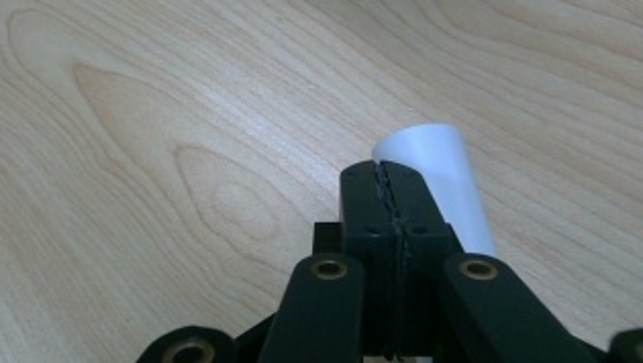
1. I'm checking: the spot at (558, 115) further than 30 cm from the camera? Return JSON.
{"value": false}
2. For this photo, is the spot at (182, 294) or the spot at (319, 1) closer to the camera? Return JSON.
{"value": "spot at (182, 294)"}
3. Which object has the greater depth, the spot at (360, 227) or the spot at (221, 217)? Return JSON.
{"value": "spot at (221, 217)"}
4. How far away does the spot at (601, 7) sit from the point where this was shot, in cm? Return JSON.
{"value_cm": 14.6}
